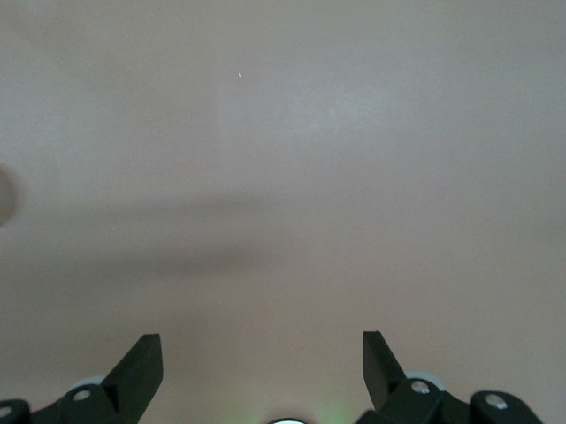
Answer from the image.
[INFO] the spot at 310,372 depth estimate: 68 cm
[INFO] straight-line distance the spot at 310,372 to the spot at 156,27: 69 cm
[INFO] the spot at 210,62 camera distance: 57 cm
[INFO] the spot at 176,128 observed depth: 59 cm
